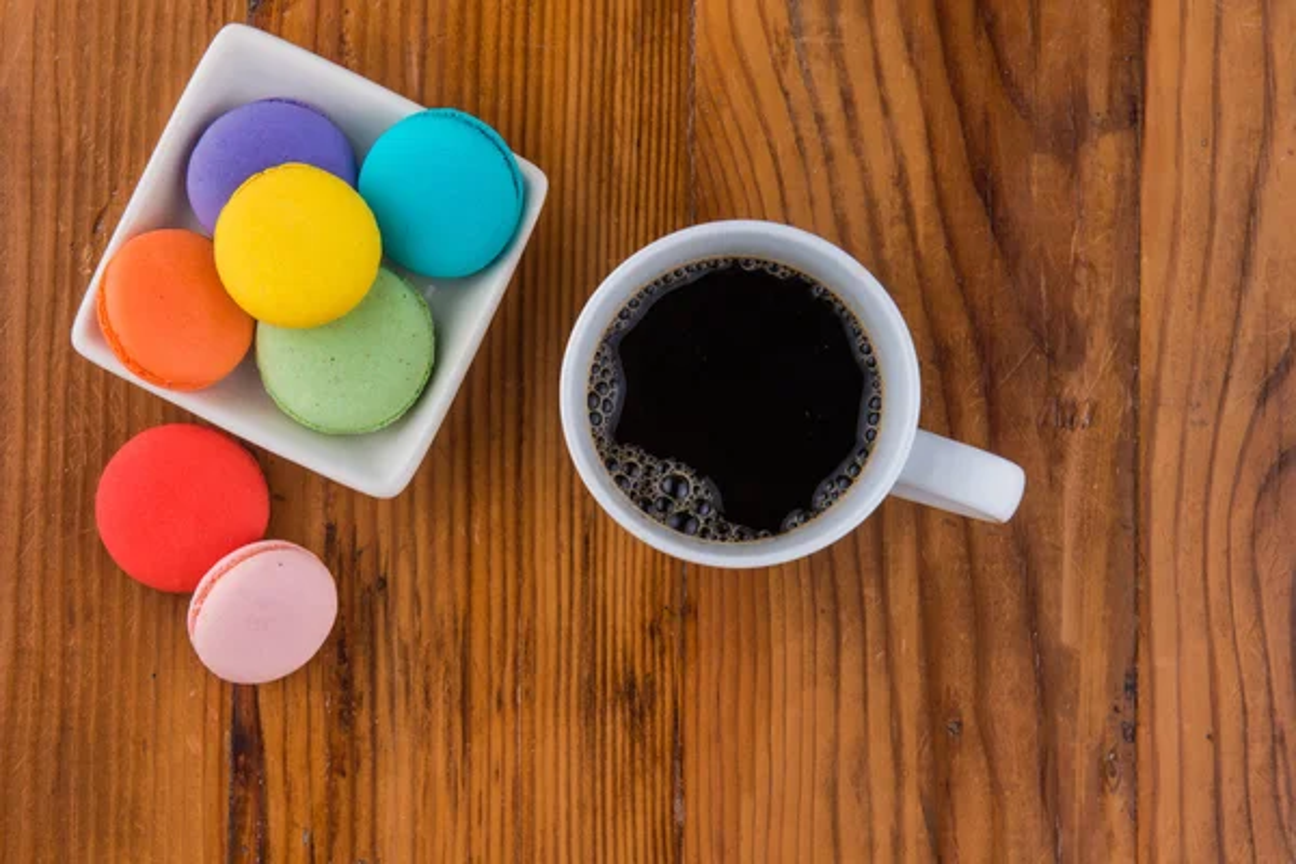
Q: Work out how far the yellow macaron at [297, 247] is from the camera's viewpoint. (Unit: cm) Answer in JSON.
A: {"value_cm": 41}
Q: depth of the purple macaron at [262, 150]
(Unit: cm) Answer in JSON.
A: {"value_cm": 42}
Q: The macaron at [353, 361] — depth, in cm? Answer in JSON.
A: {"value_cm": 42}
Q: What is the distance between the camera and the white coffee mug, in cm? Answer in JSON.
A: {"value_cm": 40}
Q: please estimate depth for the white square ceramic bowl
(Unit: cm) Answer in JSON.
A: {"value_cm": 43}
Q: How far from the camera would you say the red macaron at [180, 504] is, in cm? Answer in JSON.
A: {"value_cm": 44}
